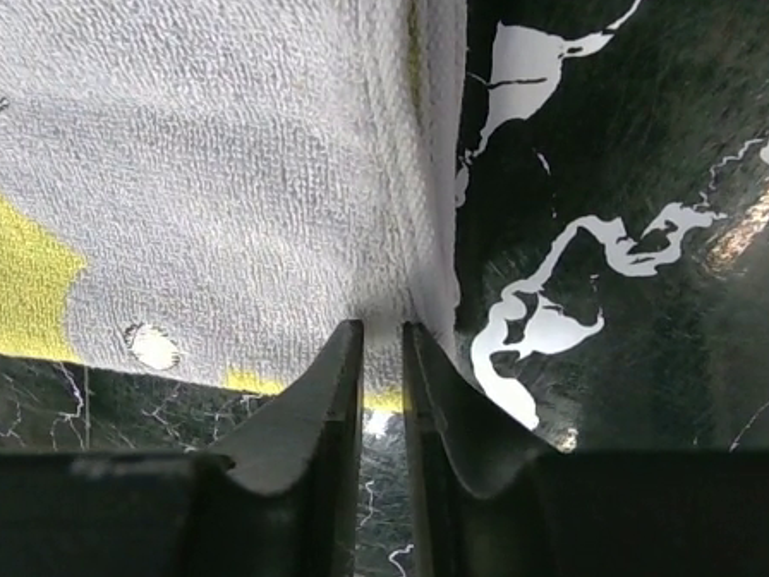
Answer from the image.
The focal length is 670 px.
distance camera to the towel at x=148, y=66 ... 120 millimetres
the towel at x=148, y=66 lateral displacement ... 41 millimetres left
